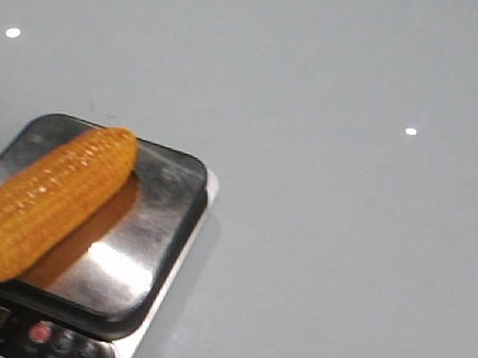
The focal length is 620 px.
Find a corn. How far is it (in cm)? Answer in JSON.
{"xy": [1, 233], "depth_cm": 33.1}
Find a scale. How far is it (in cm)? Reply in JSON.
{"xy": [77, 314], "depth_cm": 35.6}
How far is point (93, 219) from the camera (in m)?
0.388
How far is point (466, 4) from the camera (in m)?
0.645
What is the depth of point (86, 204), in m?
0.370
